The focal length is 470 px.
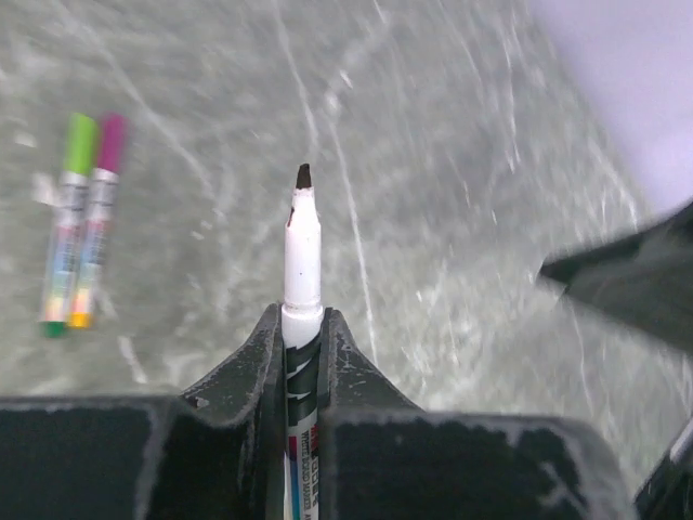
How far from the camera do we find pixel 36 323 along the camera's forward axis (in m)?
0.254

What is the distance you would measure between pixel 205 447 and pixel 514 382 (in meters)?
0.397

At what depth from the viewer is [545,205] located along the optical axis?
1.619 feet

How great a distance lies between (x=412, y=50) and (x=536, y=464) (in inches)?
19.78

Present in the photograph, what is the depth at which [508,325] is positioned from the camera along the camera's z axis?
1.361 ft

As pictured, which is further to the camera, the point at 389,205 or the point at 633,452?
the point at 633,452

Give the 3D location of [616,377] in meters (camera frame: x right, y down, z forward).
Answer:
(0.261, 0.114, 0.458)

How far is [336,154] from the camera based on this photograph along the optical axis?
38.9cm

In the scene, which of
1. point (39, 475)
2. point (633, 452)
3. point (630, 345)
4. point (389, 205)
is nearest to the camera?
point (39, 475)

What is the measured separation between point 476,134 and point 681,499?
0.383 meters

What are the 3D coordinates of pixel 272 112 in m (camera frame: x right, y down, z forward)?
(-0.060, -0.119, 0.374)

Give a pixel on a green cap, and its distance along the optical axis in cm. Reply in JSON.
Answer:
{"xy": [81, 142], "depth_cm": 28.7}

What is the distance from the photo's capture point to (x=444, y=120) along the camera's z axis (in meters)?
0.465

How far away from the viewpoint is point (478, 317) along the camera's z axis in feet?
1.318

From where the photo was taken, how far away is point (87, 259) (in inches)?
10.85

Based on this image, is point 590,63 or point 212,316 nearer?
point 212,316

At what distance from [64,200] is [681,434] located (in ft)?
1.913

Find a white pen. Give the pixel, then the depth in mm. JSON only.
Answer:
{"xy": [302, 249], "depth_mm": 106}

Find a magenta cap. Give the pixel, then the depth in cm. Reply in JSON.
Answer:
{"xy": [110, 142], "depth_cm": 29.7}

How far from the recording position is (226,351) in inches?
11.68
